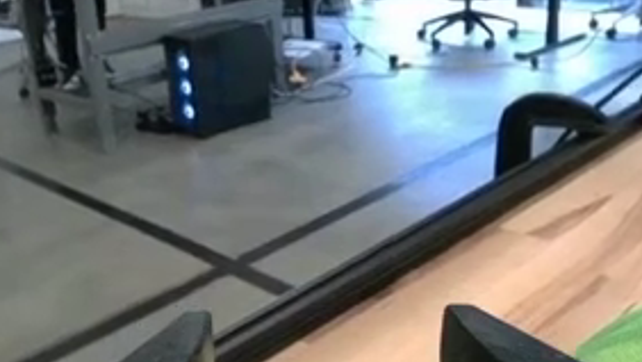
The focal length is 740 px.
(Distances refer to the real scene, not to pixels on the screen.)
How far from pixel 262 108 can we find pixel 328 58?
38.85 inches

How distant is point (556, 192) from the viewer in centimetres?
62.4

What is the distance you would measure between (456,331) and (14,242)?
266.0 cm

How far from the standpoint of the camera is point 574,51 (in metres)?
4.670

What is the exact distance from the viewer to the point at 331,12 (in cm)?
571.7

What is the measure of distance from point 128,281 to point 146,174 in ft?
3.090

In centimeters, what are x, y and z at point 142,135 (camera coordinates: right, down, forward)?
(-87.7, -22.1, 354.4)

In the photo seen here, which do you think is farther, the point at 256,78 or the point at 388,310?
the point at 256,78

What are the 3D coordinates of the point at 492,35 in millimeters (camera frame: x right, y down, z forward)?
(1119, -959, 5036)

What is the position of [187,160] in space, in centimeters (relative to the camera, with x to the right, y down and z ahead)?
(-59.0, -8.8, 320.3)

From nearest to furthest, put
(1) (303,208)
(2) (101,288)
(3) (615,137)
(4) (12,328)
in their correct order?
(3) (615,137)
(4) (12,328)
(2) (101,288)
(1) (303,208)

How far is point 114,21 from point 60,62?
366 millimetres

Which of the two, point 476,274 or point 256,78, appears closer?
point 476,274

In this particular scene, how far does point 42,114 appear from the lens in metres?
3.972

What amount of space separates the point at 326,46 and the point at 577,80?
146.2 centimetres

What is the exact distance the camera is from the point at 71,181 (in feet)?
9.972

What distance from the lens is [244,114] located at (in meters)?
3.532

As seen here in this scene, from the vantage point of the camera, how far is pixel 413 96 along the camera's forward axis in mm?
3937

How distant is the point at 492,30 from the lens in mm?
5121

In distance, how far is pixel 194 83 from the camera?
3.318 meters

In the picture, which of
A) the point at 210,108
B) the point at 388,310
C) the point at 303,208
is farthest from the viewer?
the point at 210,108

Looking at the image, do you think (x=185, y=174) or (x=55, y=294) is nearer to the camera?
(x=55, y=294)

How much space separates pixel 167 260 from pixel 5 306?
51.1 centimetres
